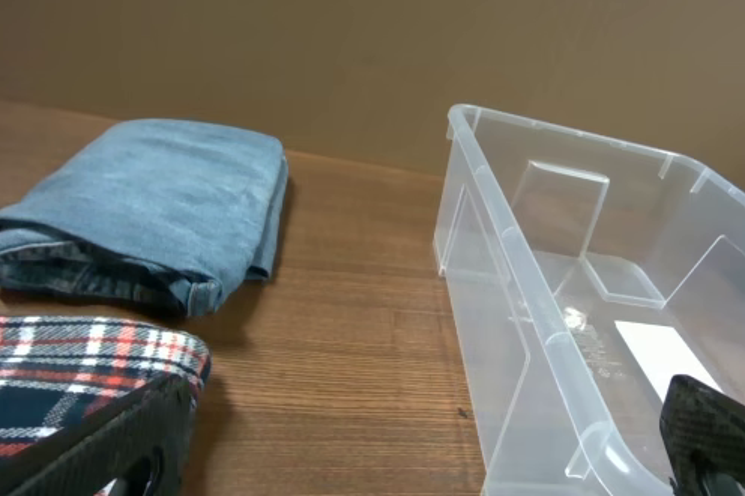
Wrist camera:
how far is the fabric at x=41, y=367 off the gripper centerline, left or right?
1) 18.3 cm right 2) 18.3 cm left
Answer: 2)
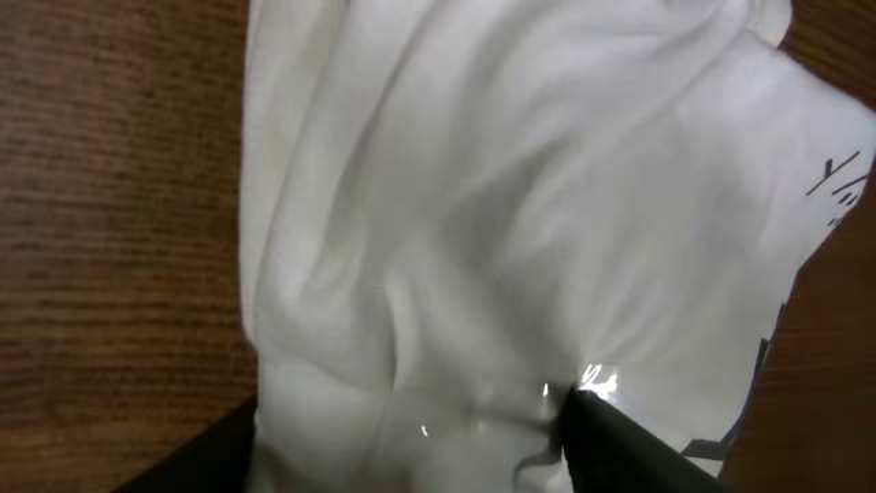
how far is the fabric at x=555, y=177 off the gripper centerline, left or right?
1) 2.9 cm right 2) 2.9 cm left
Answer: 1)
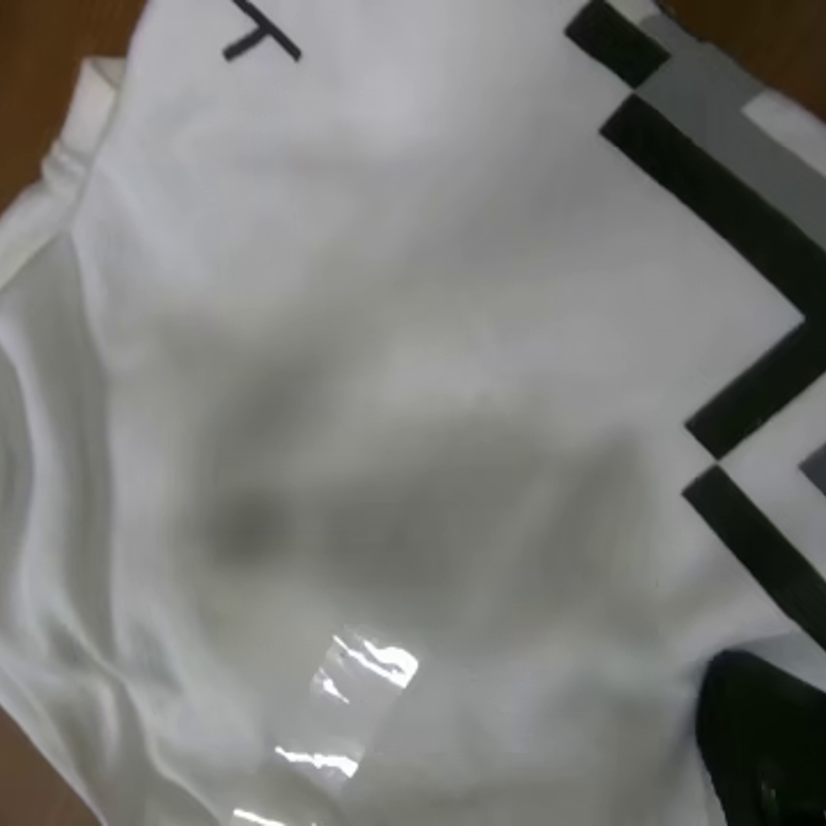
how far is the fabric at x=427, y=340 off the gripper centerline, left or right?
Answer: 1.1 cm right
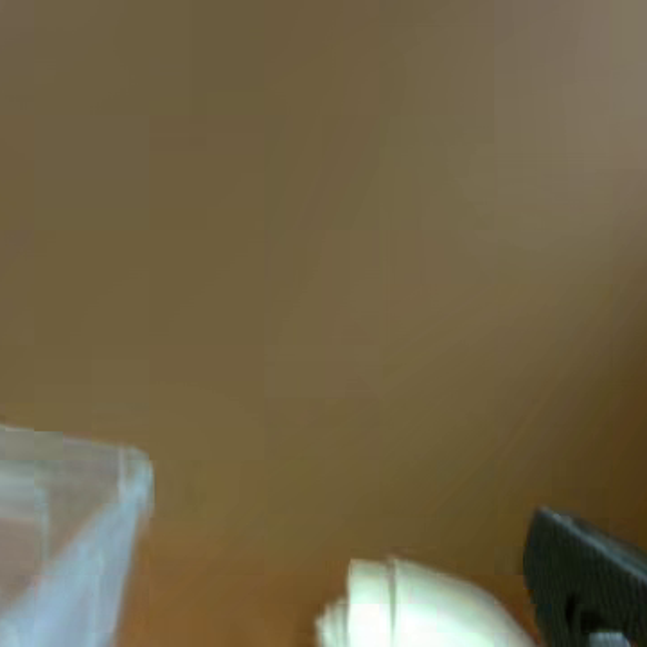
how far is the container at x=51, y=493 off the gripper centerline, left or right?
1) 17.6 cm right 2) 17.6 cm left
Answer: 2)
